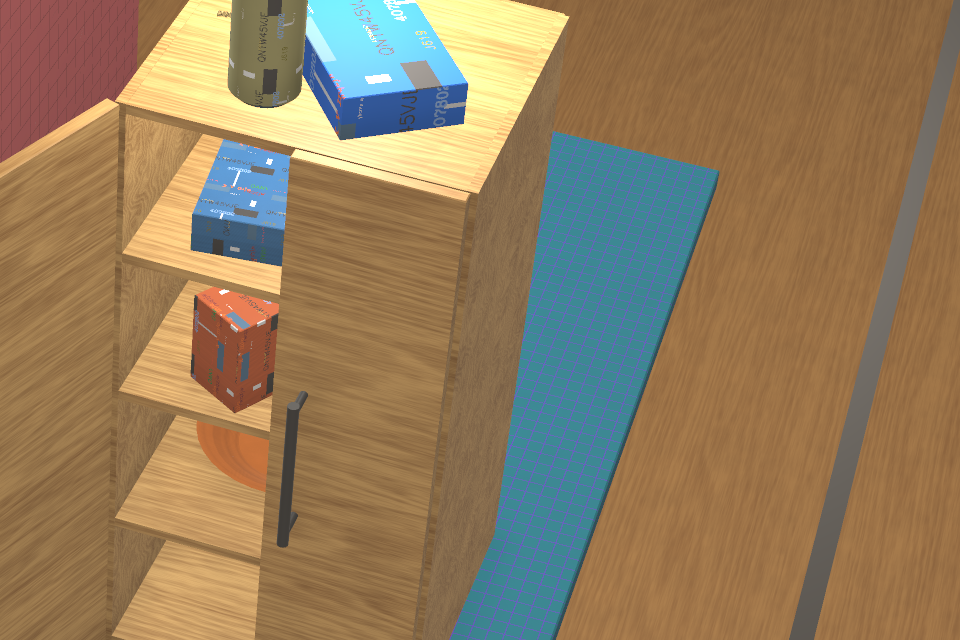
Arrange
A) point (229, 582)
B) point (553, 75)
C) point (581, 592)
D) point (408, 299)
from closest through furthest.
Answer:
point (408, 299) → point (553, 75) → point (229, 582) → point (581, 592)

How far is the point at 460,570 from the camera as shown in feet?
8.964

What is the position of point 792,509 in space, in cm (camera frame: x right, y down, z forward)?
(47.4, 28.7, 416.6)

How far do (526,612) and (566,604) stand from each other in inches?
2.15

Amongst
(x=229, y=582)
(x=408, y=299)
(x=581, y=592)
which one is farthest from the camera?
(x=581, y=592)

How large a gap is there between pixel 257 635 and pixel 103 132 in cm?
56.8

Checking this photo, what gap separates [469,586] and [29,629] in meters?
0.476

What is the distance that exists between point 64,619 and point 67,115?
942 mm

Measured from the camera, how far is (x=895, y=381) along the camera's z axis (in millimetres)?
4435

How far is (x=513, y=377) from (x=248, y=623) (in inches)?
14.27

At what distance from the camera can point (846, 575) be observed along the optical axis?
406.3cm

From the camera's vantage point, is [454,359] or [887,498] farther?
[887,498]

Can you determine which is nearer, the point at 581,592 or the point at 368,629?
the point at 368,629

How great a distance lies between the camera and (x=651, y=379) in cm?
437.5

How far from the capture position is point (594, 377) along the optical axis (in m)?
3.130

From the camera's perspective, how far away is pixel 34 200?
2283 millimetres

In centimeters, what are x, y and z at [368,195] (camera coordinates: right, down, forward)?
(-9.3, -10.4, 229.2)

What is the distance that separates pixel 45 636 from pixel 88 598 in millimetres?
61

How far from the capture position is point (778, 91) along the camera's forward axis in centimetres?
507.0

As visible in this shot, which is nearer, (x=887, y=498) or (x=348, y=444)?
(x=348, y=444)

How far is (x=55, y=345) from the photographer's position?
7.903ft

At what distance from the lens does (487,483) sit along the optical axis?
2.761 metres

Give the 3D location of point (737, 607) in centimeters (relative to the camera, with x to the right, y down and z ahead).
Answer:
(37.4, 41.7, 398.6)
